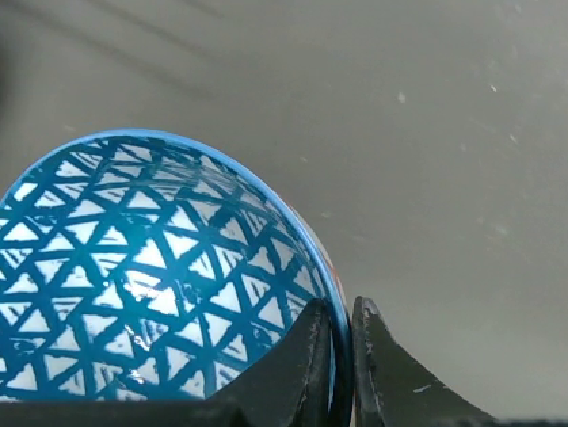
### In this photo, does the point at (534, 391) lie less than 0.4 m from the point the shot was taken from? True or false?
true

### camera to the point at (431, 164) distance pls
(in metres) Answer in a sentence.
I'd say 0.229 m.

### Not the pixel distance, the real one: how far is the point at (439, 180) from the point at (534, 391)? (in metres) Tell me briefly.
Estimated: 0.104 m.

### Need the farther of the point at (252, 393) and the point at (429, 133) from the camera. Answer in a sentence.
The point at (429, 133) sits farther back.

